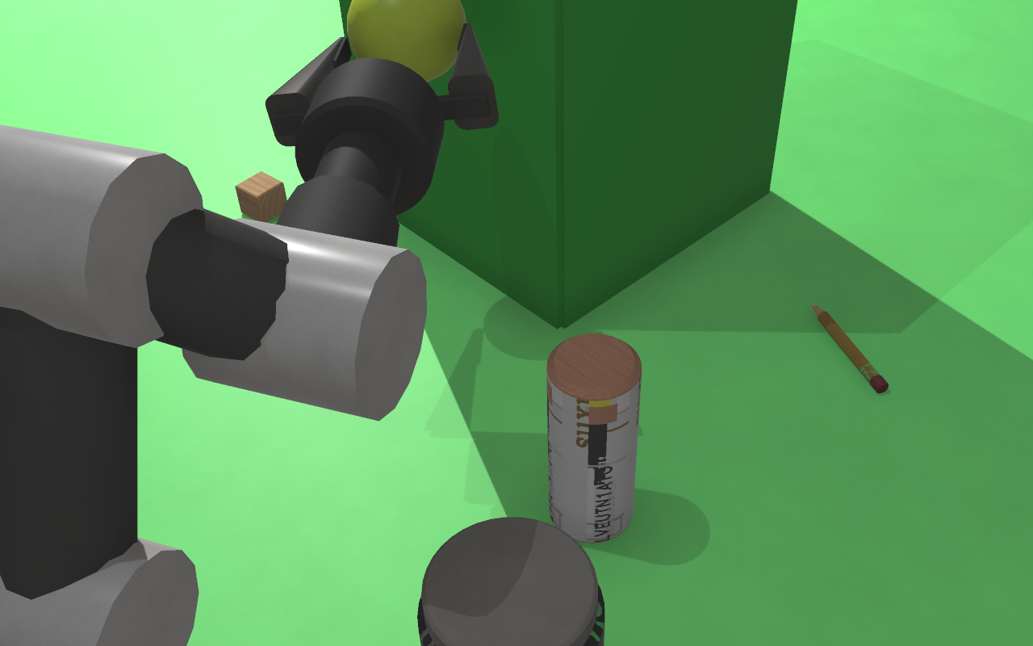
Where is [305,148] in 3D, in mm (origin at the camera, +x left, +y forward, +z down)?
(107, 550, -88)

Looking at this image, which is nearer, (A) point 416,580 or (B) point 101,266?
(B) point 101,266

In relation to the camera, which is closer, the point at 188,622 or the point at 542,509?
the point at 188,622

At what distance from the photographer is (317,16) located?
4.055 feet

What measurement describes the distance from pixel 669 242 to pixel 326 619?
1.336 feet

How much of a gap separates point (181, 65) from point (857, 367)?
30.52 inches

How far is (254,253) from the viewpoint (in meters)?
0.418

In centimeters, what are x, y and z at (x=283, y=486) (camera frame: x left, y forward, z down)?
(15.4, 71.6, 10.8)

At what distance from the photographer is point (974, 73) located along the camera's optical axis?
1.094m

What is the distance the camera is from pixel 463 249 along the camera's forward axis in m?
0.872

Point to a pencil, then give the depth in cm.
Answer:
(851, 350), 78.4 cm

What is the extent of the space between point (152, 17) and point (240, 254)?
948 mm

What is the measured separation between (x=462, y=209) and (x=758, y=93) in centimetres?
25.0

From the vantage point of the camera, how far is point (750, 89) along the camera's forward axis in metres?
0.845

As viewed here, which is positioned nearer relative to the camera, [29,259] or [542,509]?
[29,259]

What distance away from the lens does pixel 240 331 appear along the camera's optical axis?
417mm

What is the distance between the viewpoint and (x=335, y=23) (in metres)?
1.221

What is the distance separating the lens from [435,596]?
0.490 meters
